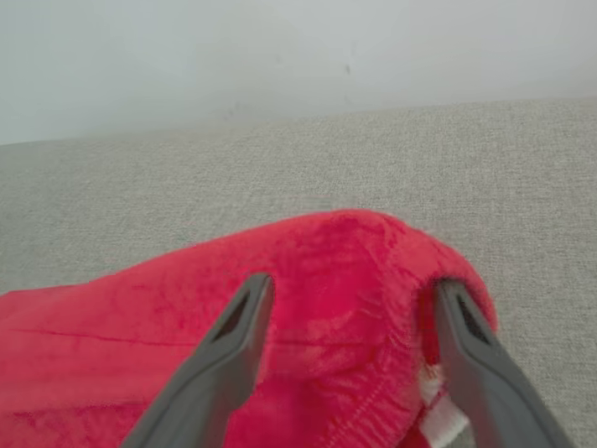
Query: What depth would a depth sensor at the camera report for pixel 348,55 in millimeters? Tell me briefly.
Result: 507 mm or so.
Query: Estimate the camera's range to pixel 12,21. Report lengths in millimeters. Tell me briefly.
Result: The depth is 594 mm.
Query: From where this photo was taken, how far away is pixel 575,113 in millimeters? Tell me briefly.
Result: I'd say 223 mm.
